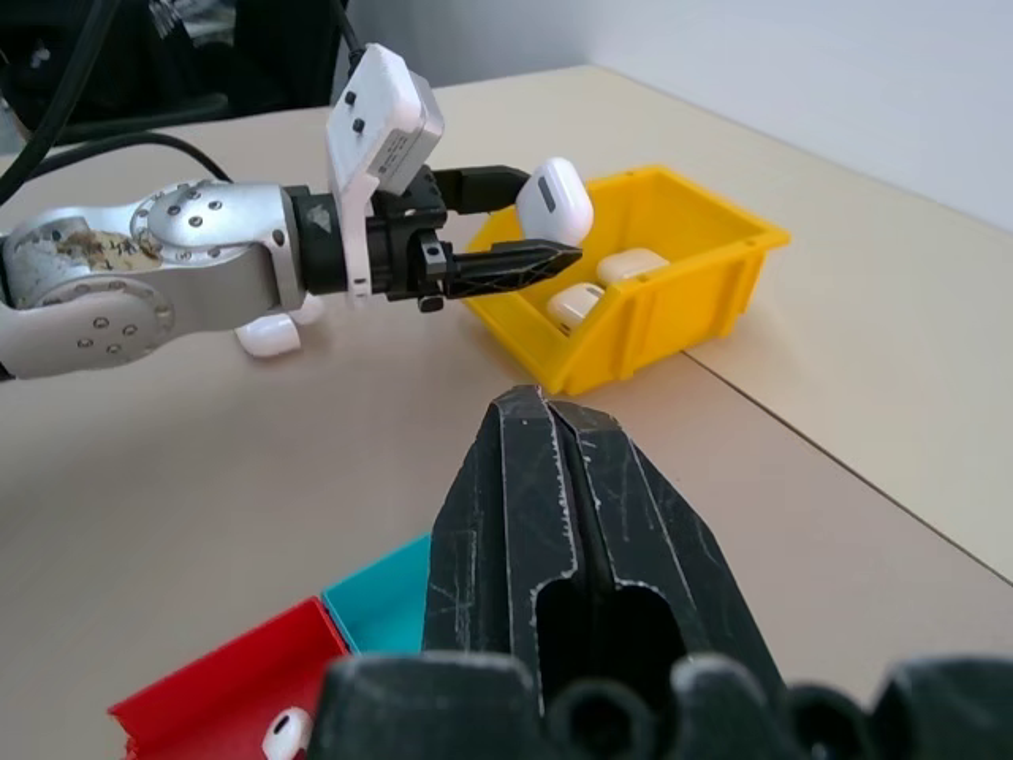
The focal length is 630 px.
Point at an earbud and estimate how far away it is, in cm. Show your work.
Position in the image: (554, 201)
Edge pixels: (554, 159), (554, 241)
Size in pixels = 241 − 159 = 82 px
Physical size ≈ 4.3 cm
Distance = focal length × physical size ÷ size in pixels = 630 × 4.3 ÷ 82 = 33.0 cm
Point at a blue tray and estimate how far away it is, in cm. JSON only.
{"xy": [377, 605], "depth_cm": 24.9}
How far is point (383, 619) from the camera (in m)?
0.25
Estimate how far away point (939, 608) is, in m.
0.28
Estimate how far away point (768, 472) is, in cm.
33.5
